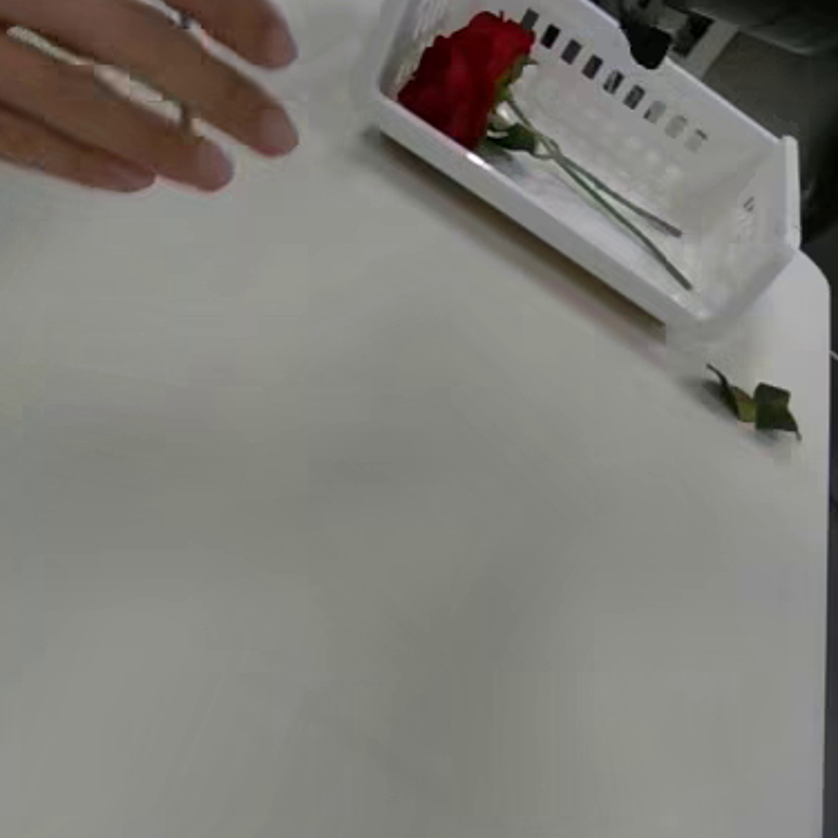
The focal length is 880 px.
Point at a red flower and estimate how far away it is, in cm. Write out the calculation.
Location: (465, 72)
Opposite edges: (429, 47), (499, 90)
Apparent size = sqrt((499 - 429)**2 + (90 - 47)**2) = 82 px
Actual size ~ 6.6 cm
Depth = focal length * actual size / apparent size = 880 * 6.6 / 82 = 70.8 cm
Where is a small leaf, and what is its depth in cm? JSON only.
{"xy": [758, 405], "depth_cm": 72.6}
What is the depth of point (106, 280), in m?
0.483
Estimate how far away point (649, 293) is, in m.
0.708
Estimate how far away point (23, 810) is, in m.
0.314
